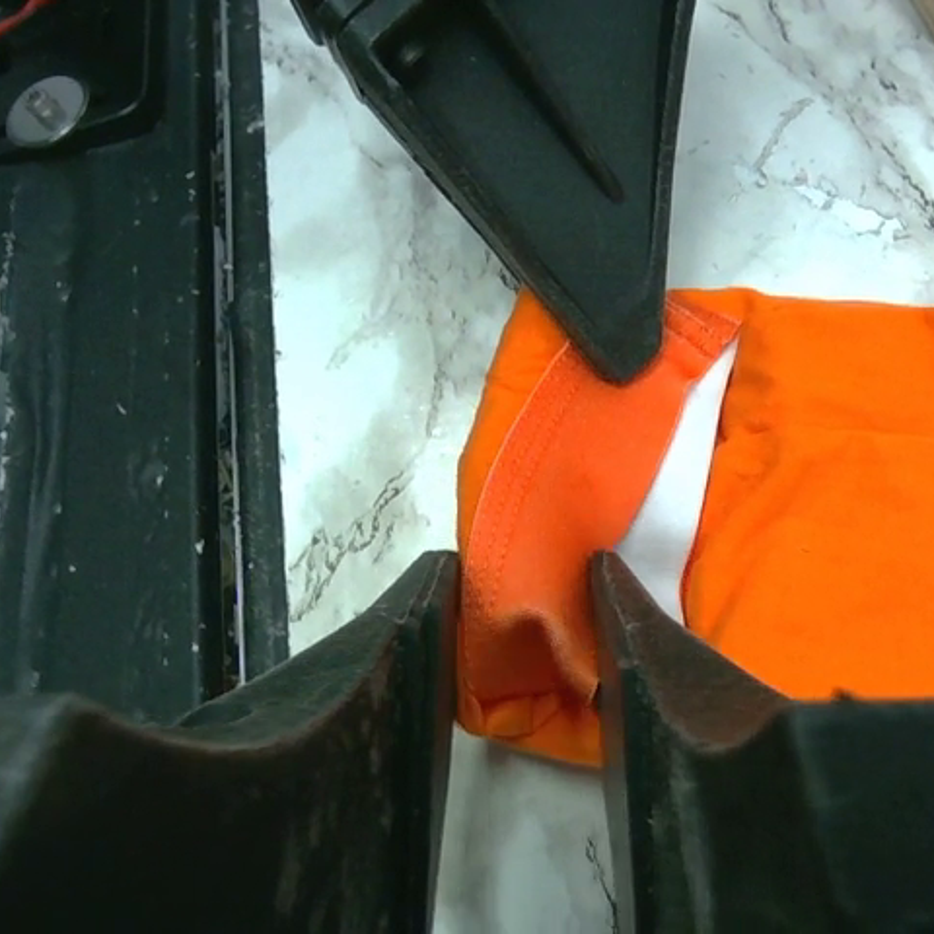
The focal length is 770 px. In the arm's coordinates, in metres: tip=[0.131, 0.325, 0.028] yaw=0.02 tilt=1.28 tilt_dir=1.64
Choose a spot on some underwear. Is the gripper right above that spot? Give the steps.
Underwear: at (886, 501)
Where the gripper would land: (526, 572)
Error right in the picture ~ 0.069 m
Error up in the picture ~ 0.012 m
Picture right, in the arm's axes = (cos(yaw), sin(yaw)) = (cos(0.02), sin(0.02)) = (1.000, 0.020)
Picture up, in the arm's axes = (-sin(yaw), cos(yaw)) = (-0.020, 1.000)
Move = error right * picture right + error up * picture up = 0.069 * (1.000, 0.020) + 0.012 * (-0.020, 1.000) = (0.069, 0.013) m
Target = tip + move = (0.131, 0.325) + (0.069, 0.013) = (0.200, 0.338) m
Length of the move = sqrt(0.069**2 + 0.013**2) = 0.070 m
Lined up (within 0.02 m)? 0.070 >= 0.02, so no
